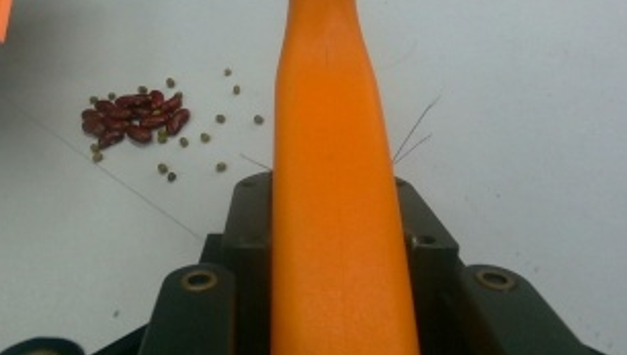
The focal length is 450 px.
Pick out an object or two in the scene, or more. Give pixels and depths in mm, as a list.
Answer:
- beans (132, 117): 242 mm

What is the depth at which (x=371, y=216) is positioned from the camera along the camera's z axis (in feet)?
0.263

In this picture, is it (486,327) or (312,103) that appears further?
(312,103)

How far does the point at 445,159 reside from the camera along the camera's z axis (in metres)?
0.226

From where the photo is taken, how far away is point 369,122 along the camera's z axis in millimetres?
92

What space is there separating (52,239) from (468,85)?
23.1 centimetres

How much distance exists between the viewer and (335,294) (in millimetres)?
72

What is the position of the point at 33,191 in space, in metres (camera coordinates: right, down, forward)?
(-0.145, 0.007, 0.219)

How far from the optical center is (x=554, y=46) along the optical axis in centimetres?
27.3

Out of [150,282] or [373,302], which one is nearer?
[373,302]

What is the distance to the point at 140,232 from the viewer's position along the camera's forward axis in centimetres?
20.4

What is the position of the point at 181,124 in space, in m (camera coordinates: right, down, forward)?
(-0.072, -0.029, 0.239)

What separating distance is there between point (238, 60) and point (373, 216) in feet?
0.706

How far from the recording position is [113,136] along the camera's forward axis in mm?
235

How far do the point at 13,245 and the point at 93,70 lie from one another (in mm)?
121

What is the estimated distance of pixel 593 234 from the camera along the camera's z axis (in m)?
0.201

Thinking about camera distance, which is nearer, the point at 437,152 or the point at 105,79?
the point at 437,152
